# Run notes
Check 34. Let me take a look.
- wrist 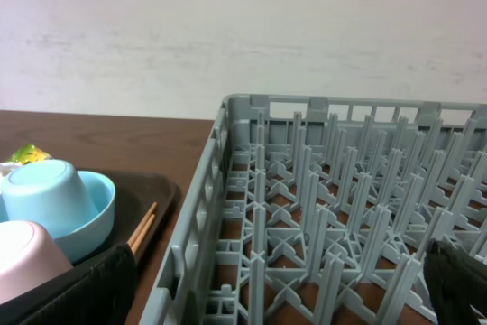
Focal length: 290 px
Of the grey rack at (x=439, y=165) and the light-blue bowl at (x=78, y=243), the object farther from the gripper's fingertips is the grey rack.
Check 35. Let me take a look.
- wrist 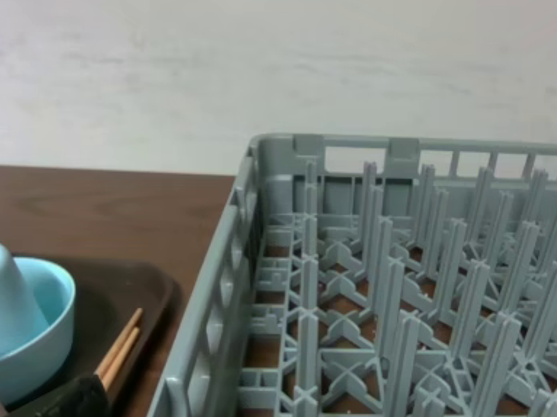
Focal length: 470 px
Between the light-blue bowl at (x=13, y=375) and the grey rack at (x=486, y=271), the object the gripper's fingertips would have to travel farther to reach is the light-blue bowl.
